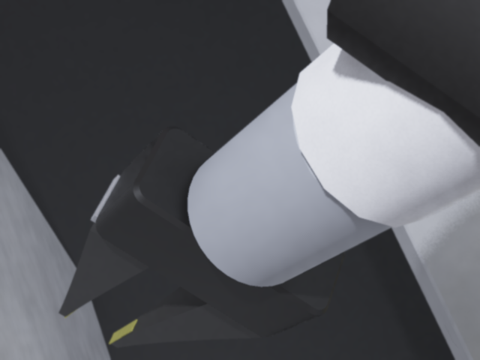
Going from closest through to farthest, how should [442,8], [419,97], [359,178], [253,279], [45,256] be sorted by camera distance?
[442,8] → [419,97] → [359,178] → [253,279] → [45,256]

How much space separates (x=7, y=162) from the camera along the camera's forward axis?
34.42 inches

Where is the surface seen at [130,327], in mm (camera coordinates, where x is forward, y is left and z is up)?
(401, 57, -76)

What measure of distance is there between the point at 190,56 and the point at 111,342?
1230 mm

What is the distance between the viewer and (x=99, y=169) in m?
1.500

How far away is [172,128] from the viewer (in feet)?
0.935

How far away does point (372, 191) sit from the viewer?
8.03 inches

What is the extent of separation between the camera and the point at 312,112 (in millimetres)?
208

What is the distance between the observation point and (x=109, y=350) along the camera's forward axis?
1.376 meters

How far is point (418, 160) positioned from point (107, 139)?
4.501 feet

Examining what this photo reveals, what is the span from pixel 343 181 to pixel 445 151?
32 millimetres

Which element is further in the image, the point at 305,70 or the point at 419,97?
the point at 305,70

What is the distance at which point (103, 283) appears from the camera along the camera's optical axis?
0.350 meters

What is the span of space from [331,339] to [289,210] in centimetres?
120.9

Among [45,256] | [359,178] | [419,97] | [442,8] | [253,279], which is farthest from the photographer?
[45,256]

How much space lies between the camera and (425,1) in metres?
0.153

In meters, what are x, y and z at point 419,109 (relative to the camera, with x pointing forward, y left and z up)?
(0.179, -0.042, 0.016)

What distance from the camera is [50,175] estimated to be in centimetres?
149.3

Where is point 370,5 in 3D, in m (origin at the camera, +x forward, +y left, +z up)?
(0.163, -0.027, 0.037)

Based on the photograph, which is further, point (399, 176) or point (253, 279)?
point (253, 279)

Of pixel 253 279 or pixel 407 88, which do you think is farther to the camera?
pixel 253 279

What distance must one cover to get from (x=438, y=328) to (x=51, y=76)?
0.899 m

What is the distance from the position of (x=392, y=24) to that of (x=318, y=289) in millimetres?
148
